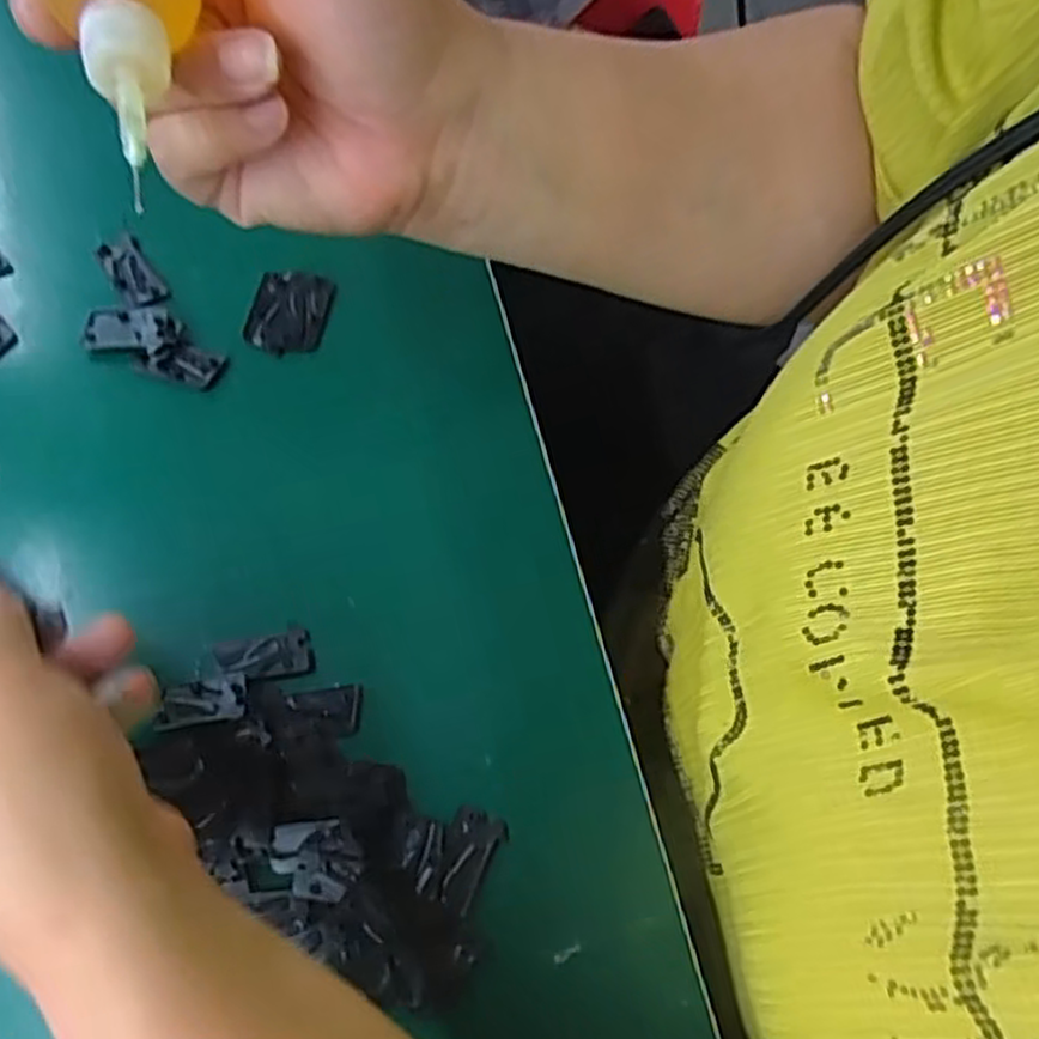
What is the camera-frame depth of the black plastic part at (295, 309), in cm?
36.2
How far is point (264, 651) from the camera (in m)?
0.33
